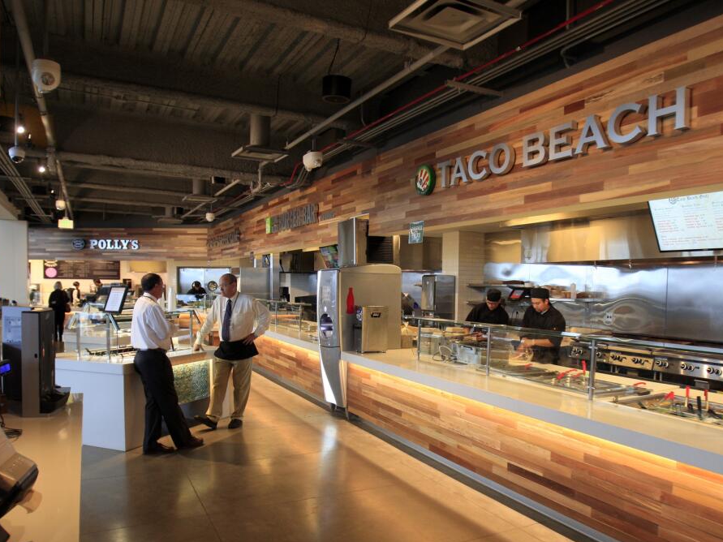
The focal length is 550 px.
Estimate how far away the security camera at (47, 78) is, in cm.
432.4
